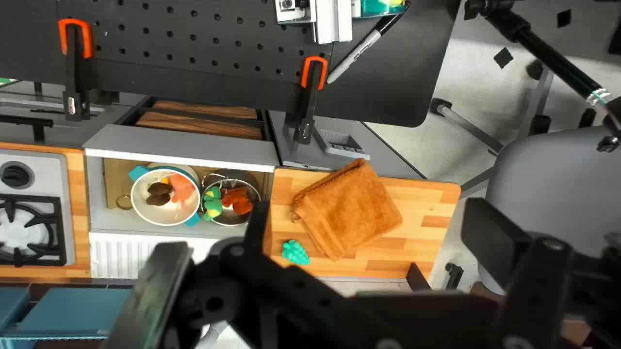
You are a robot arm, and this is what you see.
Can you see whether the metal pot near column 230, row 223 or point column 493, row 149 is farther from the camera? That would be point column 493, row 149.
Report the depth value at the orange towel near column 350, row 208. That's 69.1cm.
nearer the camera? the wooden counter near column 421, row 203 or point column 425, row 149 It looks like the wooden counter near column 421, row 203 is nearer.
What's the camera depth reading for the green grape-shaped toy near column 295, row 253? That's 70.1cm.
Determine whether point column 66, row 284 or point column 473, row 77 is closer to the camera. The nearer one is point column 66, row 284.
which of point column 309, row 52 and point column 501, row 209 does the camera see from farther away The more distant is point column 501, row 209.
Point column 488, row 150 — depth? I'd say 133.8cm.
